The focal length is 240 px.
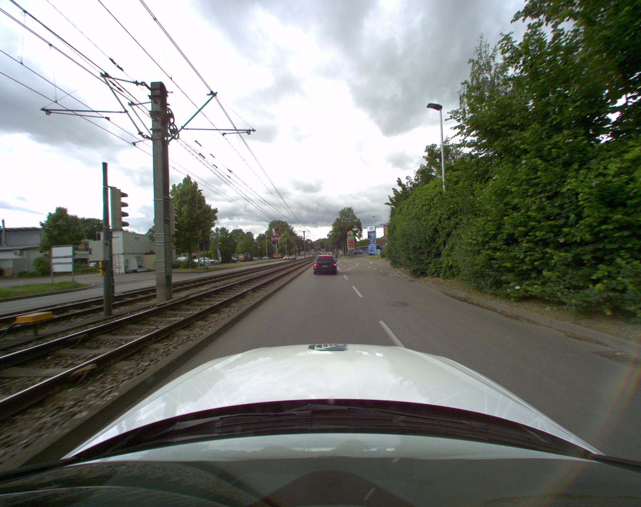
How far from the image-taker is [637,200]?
12.0 feet

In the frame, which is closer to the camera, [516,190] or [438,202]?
[516,190]

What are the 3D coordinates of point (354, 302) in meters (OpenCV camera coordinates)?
(1.04, 1.48, 7.40)

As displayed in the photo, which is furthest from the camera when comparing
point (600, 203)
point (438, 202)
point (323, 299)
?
point (438, 202)

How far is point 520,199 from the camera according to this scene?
5.59 m

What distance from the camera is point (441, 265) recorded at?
11.2 meters

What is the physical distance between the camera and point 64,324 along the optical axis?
5802mm

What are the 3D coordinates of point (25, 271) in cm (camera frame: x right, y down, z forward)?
(-4457, 268, 3729)

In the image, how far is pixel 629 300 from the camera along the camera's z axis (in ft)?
12.9

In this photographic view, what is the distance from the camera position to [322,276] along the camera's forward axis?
16.3 meters

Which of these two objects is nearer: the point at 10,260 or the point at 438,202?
the point at 438,202

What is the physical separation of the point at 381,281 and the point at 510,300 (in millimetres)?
6715

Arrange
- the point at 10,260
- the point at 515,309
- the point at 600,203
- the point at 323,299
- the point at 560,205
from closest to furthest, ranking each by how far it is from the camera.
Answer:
1. the point at 600,203
2. the point at 560,205
3. the point at 515,309
4. the point at 323,299
5. the point at 10,260

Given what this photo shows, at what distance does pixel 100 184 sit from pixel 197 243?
1060 inches

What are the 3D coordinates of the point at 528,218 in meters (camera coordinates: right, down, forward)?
(4.93, -0.81, 5.63)

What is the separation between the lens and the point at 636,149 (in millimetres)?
3750

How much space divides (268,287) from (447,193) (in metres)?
8.27

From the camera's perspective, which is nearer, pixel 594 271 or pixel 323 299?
pixel 594 271

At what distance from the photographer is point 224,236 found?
53477 mm

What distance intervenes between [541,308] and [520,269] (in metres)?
0.97

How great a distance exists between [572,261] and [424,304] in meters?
3.26

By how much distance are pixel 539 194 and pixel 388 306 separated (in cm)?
424

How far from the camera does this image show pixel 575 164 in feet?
15.0
